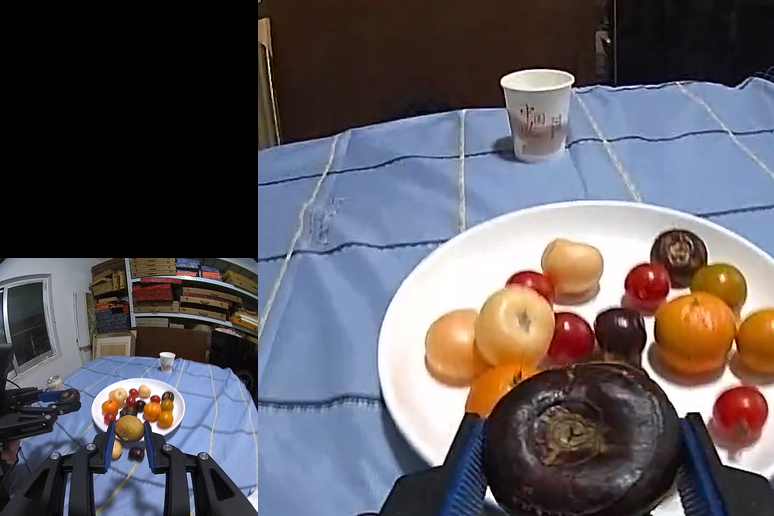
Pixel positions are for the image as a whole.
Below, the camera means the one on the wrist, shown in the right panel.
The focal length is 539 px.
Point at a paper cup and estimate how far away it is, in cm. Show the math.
Pixel: (536, 114)
Endpoints: (508, 119), (569, 106)
Apparent size = √((569 - 508)² + (119 - 106)²) = 62 px
Physical size ≈ 6.2 cm
Distance = focal length · physical size / apparent size = 539 · 6.2 / 62 = 53.9 cm
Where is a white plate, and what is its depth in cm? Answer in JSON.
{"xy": [414, 350], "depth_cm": 30.1}
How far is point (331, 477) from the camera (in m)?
0.255
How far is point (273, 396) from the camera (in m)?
0.295
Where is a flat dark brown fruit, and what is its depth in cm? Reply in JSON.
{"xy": [582, 450], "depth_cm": 10.3}
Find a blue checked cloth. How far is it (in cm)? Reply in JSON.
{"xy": [283, 280], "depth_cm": 38.5}
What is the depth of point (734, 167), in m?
0.538
